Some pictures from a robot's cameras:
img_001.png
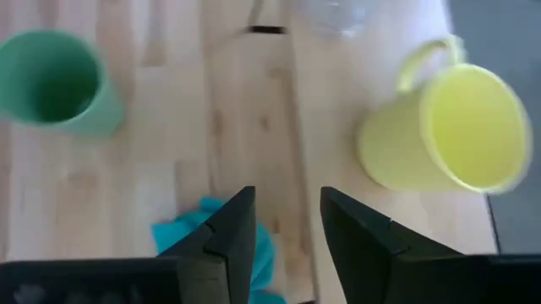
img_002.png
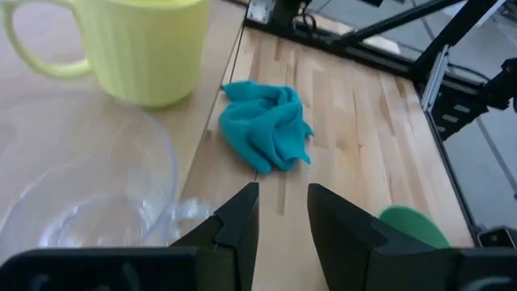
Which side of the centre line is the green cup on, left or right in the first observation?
left
